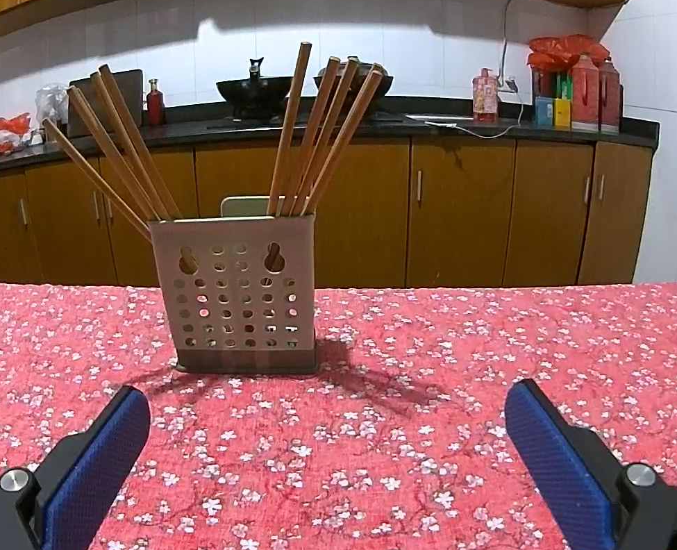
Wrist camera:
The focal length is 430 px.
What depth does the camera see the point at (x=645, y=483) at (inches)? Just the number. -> 2.4
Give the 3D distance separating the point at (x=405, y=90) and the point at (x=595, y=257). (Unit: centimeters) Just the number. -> 116.3
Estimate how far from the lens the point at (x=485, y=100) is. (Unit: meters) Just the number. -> 1.812
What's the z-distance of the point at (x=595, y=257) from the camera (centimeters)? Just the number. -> 165.2
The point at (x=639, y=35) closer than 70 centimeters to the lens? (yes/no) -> No
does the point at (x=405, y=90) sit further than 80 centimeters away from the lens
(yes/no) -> Yes
